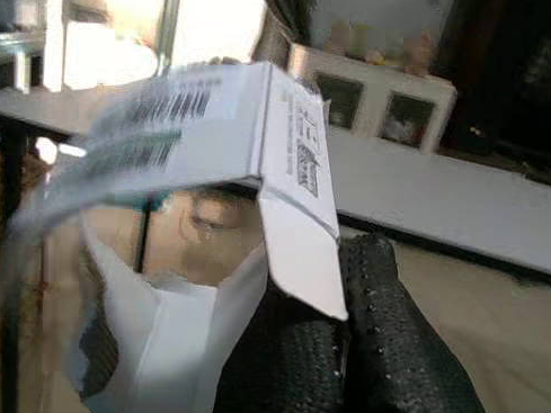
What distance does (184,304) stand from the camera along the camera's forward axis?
5.24 inches

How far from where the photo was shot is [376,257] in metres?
0.081

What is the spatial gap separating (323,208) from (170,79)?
0.182 ft

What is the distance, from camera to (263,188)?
7.6 cm

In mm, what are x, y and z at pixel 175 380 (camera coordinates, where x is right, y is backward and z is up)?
(-25, -112, -43)

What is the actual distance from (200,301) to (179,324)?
0.48 inches

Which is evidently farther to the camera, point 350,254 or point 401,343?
point 350,254

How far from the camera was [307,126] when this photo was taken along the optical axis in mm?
111

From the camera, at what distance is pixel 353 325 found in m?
0.066

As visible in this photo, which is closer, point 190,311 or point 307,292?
point 307,292

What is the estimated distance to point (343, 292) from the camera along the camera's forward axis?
0.073m

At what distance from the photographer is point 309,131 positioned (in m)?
0.111

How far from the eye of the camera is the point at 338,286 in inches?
2.84

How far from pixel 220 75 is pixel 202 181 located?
44 mm

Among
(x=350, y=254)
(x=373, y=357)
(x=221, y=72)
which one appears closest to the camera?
(x=373, y=357)

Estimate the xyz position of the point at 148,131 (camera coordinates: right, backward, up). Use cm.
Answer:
(-2.7, -9.9, 1.6)

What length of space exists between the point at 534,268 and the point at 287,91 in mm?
571

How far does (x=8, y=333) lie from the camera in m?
0.802

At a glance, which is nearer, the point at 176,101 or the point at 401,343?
the point at 401,343

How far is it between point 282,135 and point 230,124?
11 mm

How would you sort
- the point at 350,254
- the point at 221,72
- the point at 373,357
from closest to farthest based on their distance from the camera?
the point at 373,357, the point at 350,254, the point at 221,72

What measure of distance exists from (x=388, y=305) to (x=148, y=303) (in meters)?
0.080

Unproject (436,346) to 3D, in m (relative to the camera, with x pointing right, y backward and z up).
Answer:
(0.023, -0.063, -0.020)
